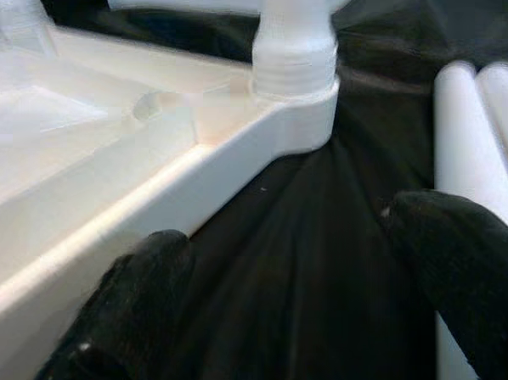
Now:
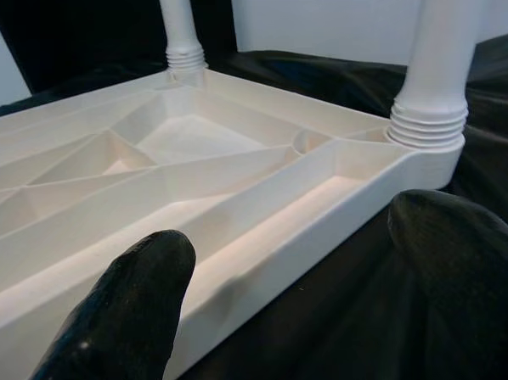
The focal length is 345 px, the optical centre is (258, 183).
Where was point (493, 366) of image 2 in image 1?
on the gripper
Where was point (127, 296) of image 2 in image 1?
on the gripper
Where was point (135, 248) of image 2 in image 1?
on the gripper
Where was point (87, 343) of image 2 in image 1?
on the gripper
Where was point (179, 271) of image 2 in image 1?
on the gripper
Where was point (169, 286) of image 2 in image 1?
on the gripper
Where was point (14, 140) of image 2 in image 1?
out of view
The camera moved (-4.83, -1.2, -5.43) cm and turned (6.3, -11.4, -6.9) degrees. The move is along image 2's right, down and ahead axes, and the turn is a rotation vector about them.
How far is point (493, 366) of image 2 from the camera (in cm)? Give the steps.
In image 1: it moves with the camera, so can't triangulate
Depth: about 6.3 cm
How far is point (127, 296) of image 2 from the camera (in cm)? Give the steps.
In image 1: it moves with the camera, so can't triangulate
Depth: about 7.0 cm
